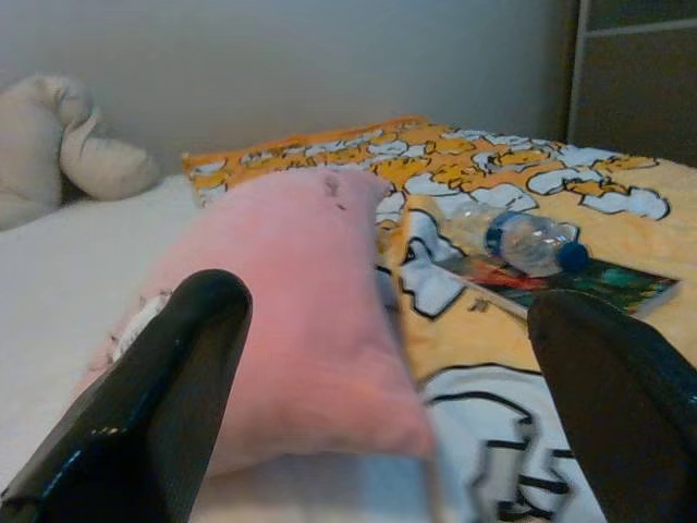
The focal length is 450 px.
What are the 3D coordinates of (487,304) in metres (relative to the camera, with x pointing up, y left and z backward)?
(-0.041, -0.134, -0.444)

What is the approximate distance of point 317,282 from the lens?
32.5cm

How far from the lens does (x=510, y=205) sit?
0.723m

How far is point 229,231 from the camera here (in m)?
0.384

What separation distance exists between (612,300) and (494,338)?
0.119 meters

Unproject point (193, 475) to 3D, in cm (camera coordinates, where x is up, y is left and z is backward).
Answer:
(-3.6, 2.7, -7.6)

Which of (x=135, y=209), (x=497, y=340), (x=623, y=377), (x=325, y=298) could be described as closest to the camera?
(x=623, y=377)

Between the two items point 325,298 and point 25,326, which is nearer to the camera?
point 325,298

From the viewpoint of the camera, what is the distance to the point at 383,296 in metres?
0.488

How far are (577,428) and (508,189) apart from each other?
2.478 feet

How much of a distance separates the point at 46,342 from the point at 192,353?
60.1 cm

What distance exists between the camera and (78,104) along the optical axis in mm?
1042

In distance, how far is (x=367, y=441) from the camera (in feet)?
0.859

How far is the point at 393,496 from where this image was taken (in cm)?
31.8

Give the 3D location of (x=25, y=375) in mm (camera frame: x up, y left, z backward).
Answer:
(-124, 364, -497)

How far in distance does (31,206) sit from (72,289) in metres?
0.506

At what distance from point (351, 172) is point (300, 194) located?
4.32 inches

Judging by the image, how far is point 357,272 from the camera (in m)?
0.353

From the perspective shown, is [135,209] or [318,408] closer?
[318,408]

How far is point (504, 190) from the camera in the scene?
0.785 metres

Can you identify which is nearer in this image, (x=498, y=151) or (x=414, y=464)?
(x=414, y=464)

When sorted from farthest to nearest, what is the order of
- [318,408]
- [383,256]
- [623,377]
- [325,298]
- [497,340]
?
[383,256], [497,340], [325,298], [318,408], [623,377]

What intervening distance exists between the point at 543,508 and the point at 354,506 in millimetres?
127
